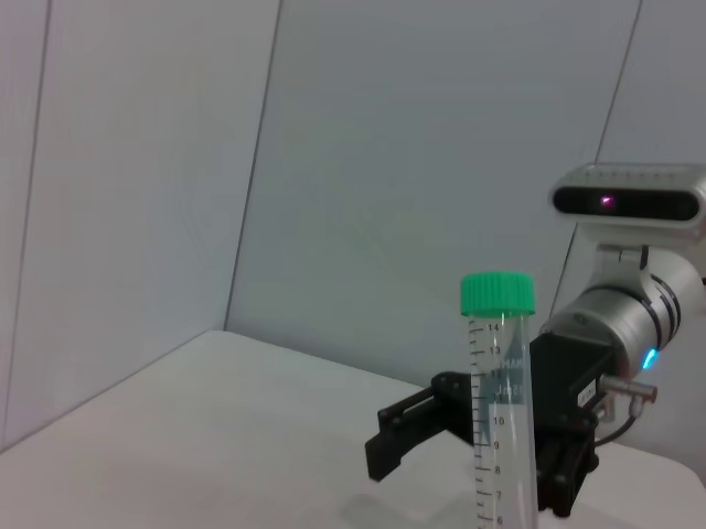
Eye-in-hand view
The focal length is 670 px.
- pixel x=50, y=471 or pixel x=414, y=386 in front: Pixel x=50, y=471
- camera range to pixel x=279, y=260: 828 millimeters
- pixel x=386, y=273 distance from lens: 800 millimeters
